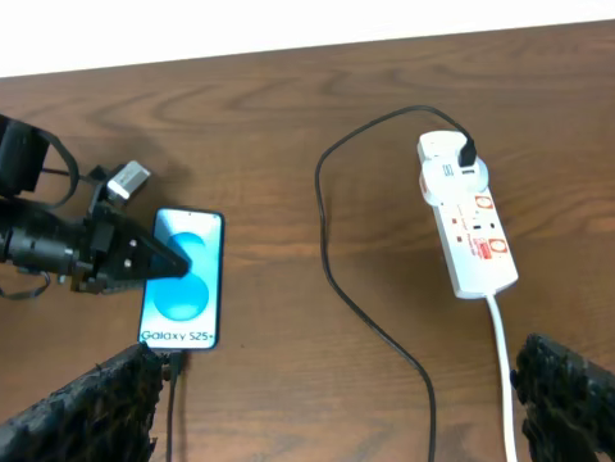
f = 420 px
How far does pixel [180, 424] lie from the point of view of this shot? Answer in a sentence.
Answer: The distance from the camera to pixel [180, 424] is 39.8 cm.
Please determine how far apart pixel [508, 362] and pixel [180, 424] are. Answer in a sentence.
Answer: The estimated distance from pixel [180, 424] to pixel [508, 362] is 31.4 cm.
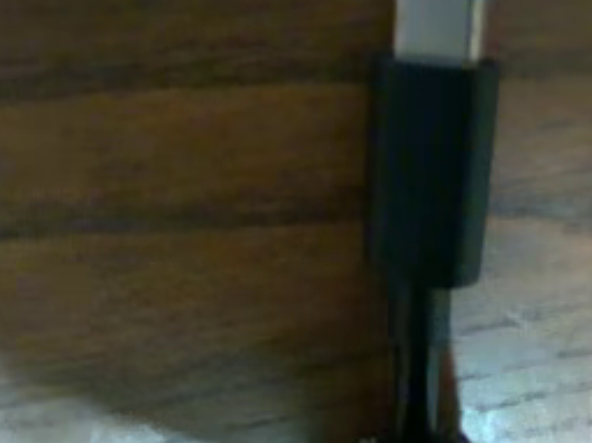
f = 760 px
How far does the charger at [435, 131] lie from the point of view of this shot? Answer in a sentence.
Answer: The distance from the camera to the charger at [435, 131] is 7.4 cm.
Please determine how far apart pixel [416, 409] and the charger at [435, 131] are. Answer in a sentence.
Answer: The estimated distance from the charger at [435, 131] to pixel [416, 409] is 3.6 cm.
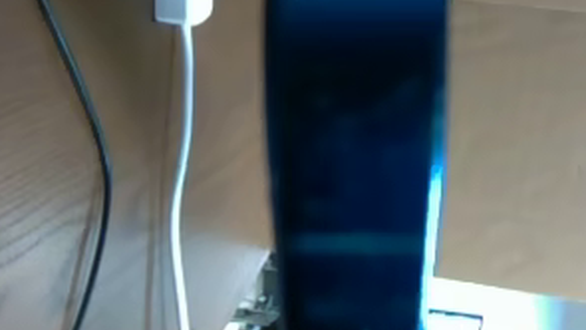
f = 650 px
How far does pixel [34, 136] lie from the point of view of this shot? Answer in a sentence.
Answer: The distance from the camera to pixel [34, 136] is 35.3 cm.
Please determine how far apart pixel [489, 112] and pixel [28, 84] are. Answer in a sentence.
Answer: The estimated distance from pixel [28, 84] to pixel [489, 112] is 65.5 cm.
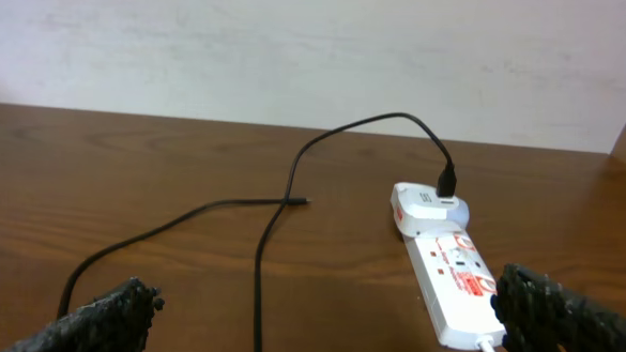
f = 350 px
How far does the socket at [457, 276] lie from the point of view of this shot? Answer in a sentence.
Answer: The distance from the camera to the socket at [457, 276] is 29.3 cm.
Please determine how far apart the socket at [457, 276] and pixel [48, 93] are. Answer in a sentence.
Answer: The estimated distance from pixel [48, 93] to the socket at [457, 276] is 69.8 cm.
